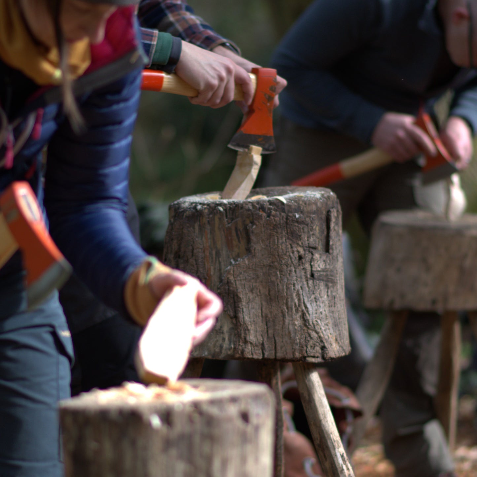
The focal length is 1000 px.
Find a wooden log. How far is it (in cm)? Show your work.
Position in the image: (267, 272)
Edge pixels: (205, 195), (334, 357)
Size in the image = sqrt((334 - 205)^2 + (357 - 195)^2) = 207 px
True size: about 35.0 cm
Distance from the camera = focal length * true size / size in the image = 1000 * 35.0 / 207 = 169.1 cm
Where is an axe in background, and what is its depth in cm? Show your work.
Position in the image: (383, 159)
Edge pixels: (291, 184), (446, 151)
Size in the image = sqrt((446 - 291)^2 + (184 - 151)^2) = 158 px
True size: about 39.0 cm
Distance from the camera = focal length * true size / size in the image = 1000 * 39.0 / 158 = 246.8 cm
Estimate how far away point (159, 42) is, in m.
1.635
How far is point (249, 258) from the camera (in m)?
1.680
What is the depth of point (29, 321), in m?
1.357
